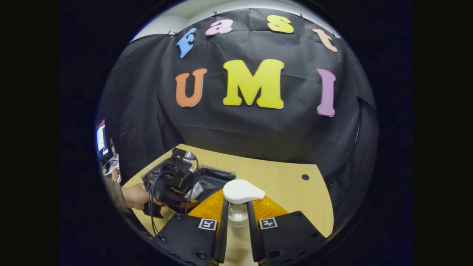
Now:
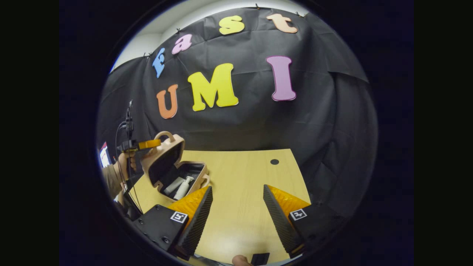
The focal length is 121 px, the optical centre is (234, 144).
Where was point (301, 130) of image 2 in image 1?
[330, 148]
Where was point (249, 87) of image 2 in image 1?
[297, 92]
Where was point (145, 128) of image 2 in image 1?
[153, 113]
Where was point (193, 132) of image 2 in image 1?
[216, 130]
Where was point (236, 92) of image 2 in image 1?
[282, 94]
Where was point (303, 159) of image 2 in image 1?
[324, 176]
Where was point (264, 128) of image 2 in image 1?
[298, 140]
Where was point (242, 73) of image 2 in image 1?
[290, 76]
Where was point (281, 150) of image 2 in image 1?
[310, 165]
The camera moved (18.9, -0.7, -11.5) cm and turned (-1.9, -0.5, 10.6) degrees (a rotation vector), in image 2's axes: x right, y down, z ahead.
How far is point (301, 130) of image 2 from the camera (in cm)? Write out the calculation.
Same point in image 1: (330, 148)
Lens distortion: too large to triangulate
Estimated depth ≈ 73.8 cm
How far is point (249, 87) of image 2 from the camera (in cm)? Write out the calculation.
Same point in image 1: (297, 92)
Lens distortion: too large to triangulate
Estimated depth ≈ 65.9 cm
